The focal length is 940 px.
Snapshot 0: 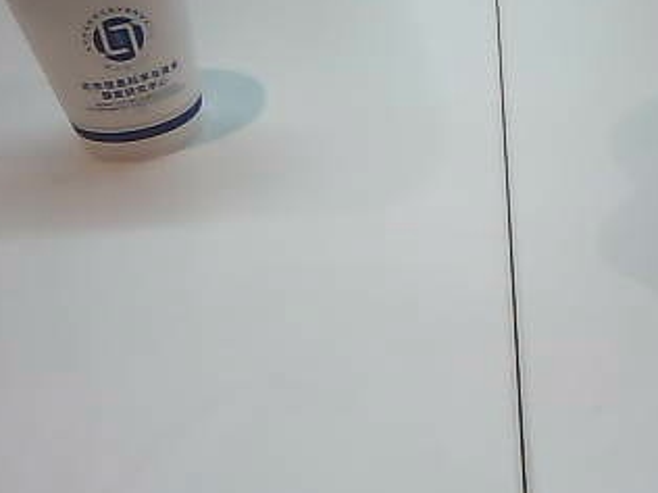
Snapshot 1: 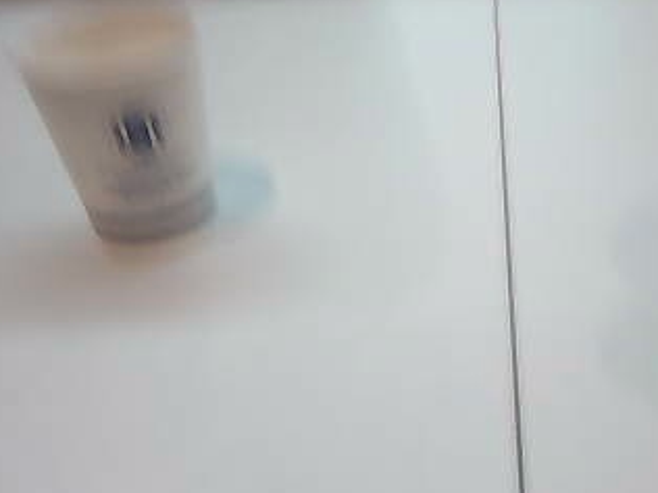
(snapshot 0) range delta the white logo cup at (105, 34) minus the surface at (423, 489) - 11.7 cm
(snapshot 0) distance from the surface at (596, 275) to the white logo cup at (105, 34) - 20.4 cm
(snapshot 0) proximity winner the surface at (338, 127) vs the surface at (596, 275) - the surface at (596, 275)
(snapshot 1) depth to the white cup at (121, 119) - 38.4 cm
